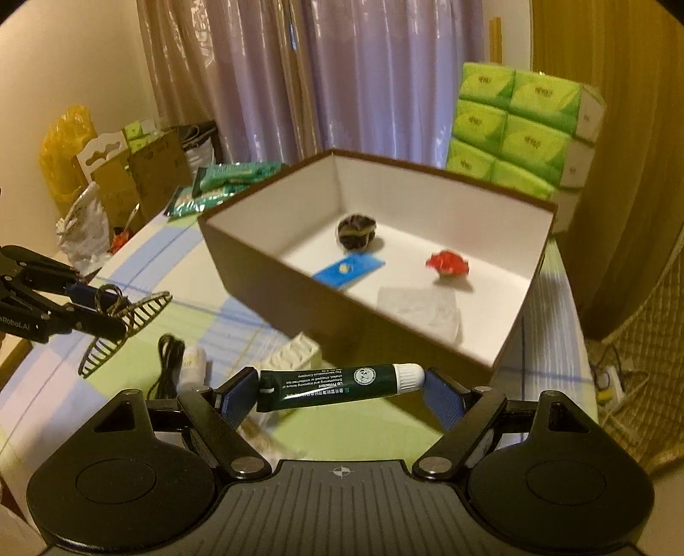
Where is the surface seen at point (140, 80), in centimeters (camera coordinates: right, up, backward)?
(-123.9, 131.6, -132.6)

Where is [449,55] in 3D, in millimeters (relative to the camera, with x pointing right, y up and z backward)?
(434, 968, -966)

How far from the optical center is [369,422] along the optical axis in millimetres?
265

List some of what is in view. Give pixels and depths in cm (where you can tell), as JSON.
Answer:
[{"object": "black cable", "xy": [169, 364]}, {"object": "small white bottle", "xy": [193, 364], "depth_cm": 29.8}, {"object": "white cap", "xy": [409, 378], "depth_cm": 13.0}, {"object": "blue card", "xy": [349, 270], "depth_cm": 39.8}, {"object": "white packet", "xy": [421, 308], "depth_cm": 31.8}, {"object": "open cardboard box", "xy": [265, 278], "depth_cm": 28.7}]

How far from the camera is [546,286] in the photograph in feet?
1.171

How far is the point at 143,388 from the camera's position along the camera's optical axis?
303 mm

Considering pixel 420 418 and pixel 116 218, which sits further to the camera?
pixel 116 218

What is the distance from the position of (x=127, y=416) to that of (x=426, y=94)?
1.447 m

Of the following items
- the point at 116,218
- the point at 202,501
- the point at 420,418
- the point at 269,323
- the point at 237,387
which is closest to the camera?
the point at 202,501

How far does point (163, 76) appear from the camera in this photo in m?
1.347

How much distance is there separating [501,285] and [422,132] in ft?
3.806

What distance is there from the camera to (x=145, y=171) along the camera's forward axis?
1.040 meters

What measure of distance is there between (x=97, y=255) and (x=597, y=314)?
170.0cm

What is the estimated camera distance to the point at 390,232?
467 mm

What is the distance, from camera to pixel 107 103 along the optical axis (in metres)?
1.174

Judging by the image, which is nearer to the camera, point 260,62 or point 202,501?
point 202,501

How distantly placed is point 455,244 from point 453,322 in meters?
0.151

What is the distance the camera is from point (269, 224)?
42.2 centimetres
